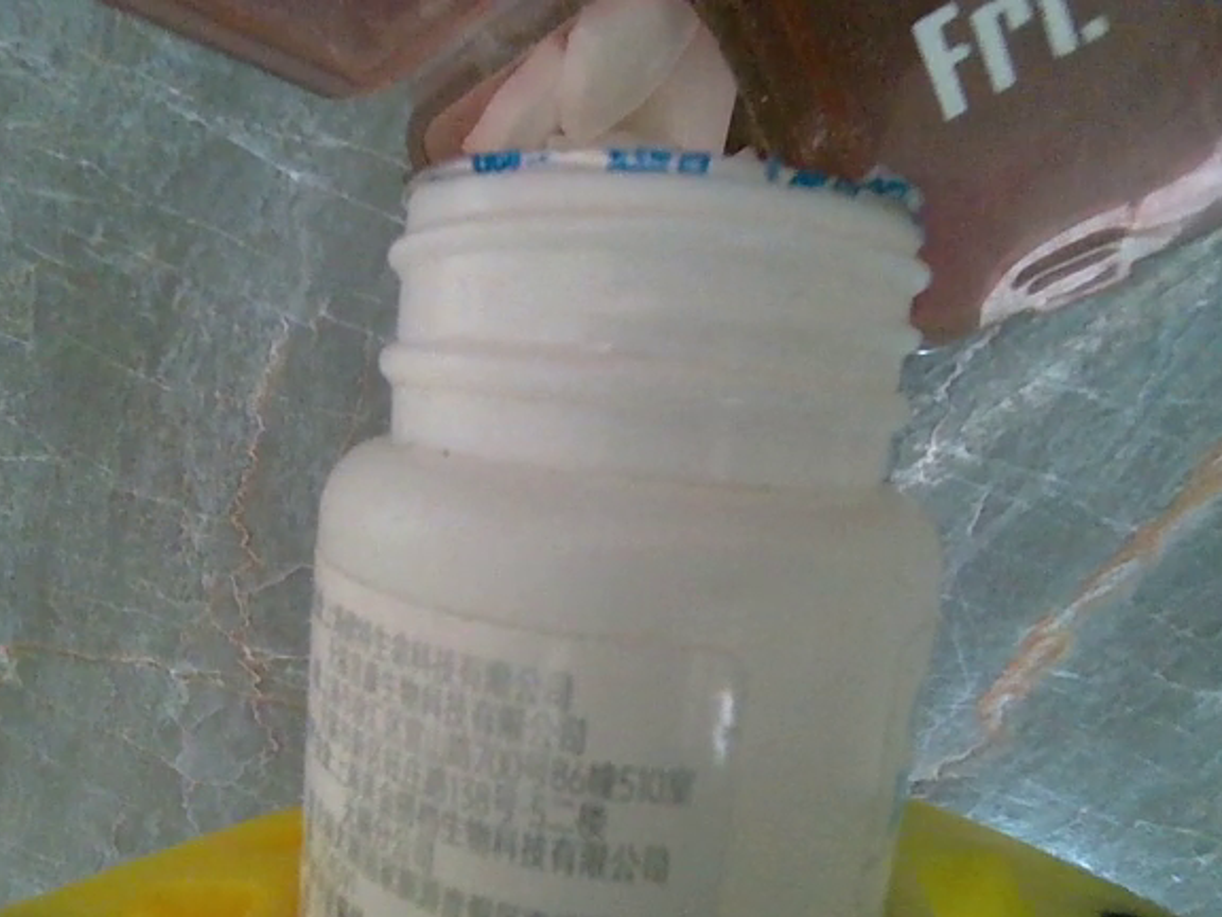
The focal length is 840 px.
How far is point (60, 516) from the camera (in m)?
0.131
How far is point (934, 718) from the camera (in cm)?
12.1
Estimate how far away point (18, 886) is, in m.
0.208
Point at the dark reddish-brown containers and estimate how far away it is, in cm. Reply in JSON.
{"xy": [1002, 149], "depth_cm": 6.0}
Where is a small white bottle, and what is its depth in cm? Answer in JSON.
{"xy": [620, 637], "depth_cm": 5.0}
